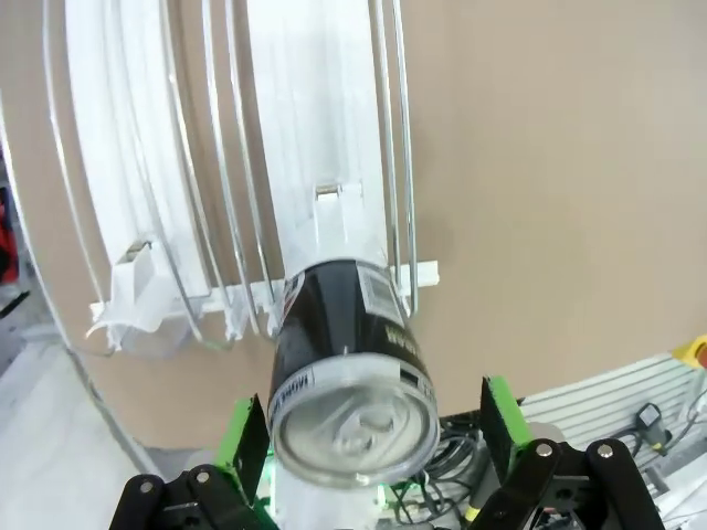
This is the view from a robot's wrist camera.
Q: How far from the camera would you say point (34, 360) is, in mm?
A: Depth: 1189 mm.
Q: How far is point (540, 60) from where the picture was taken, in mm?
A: The camera is 204 mm from point (540, 60).
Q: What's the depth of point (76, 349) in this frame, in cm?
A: Maybe 26.4 cm.
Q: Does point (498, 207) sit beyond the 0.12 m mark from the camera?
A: yep
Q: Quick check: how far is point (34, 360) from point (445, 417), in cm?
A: Around 157.1 cm, point to point.
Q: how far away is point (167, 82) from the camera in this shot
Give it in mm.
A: 187 mm from the camera.
